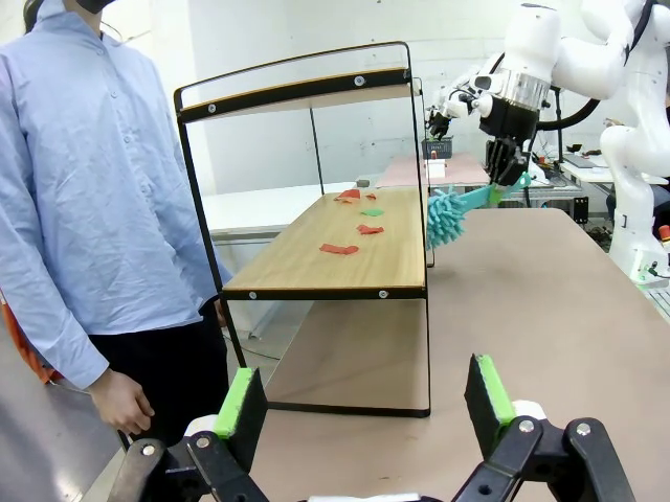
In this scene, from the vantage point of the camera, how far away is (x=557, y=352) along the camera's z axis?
0.43 m

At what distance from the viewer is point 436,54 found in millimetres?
3007

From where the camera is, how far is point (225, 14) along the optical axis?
1.97m

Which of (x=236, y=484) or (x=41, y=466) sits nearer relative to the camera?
(x=236, y=484)

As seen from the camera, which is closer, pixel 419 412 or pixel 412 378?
pixel 419 412

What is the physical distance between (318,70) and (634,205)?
0.88 metres

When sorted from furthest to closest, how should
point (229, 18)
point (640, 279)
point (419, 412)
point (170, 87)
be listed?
point (229, 18) → point (170, 87) → point (640, 279) → point (419, 412)

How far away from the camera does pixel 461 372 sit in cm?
43.6

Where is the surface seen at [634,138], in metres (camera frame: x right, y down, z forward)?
(0.714, -0.283, 0.669)

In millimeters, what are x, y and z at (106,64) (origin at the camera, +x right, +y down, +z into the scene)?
(-390, -329, 502)

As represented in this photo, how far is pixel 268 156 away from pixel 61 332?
2.20 metres

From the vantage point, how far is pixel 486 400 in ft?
0.35

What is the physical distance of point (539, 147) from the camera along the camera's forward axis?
2.51 metres

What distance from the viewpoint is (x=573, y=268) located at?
25.02 inches

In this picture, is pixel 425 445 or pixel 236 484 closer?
pixel 236 484

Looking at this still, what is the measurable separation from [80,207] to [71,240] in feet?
0.17

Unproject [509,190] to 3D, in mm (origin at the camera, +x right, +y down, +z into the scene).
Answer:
(303, -116, 608)

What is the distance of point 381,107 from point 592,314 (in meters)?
3.17

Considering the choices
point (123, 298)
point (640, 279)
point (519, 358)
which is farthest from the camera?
point (640, 279)

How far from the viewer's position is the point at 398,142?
11.115ft

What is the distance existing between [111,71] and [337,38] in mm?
3129

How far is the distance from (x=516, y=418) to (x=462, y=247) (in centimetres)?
74.7

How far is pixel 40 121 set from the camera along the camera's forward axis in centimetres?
40.1
